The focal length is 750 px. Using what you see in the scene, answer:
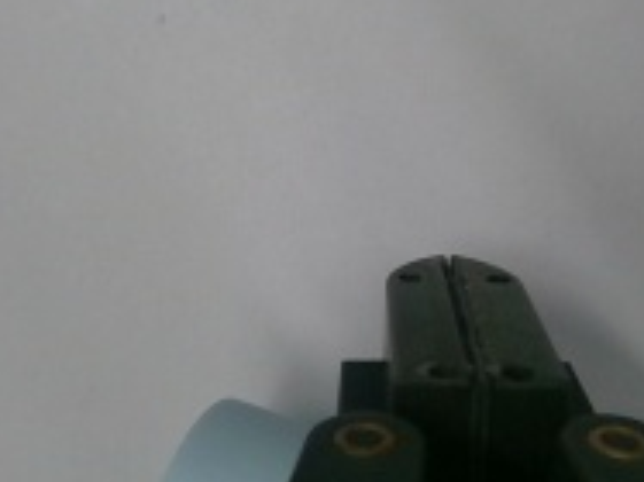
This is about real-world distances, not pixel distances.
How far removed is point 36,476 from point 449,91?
95 mm

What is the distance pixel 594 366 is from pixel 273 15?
83 millimetres

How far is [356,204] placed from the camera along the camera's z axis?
0.411 feet

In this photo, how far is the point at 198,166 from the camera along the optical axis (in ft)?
0.440

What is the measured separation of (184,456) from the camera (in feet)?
0.398

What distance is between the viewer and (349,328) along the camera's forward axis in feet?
0.394

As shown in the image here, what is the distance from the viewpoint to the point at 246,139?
133 mm

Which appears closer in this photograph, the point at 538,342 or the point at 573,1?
the point at 538,342

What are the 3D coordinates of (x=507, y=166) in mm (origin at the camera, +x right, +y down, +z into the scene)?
(30, -12, 120)

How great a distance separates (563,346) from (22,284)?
94 millimetres

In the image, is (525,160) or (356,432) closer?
(356,432)

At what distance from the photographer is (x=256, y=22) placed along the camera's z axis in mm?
139

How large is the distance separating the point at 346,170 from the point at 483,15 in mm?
36

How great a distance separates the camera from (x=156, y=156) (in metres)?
0.137

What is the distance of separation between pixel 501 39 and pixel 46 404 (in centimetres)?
9.9

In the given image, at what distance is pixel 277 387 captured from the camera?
0.396 ft

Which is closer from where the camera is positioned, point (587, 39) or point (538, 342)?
point (538, 342)

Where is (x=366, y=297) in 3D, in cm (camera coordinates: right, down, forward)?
(0.7, 0.9, 12.1)

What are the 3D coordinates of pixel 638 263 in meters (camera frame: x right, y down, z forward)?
(0.049, 0.003, 0.111)

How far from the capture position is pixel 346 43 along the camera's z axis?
0.133m
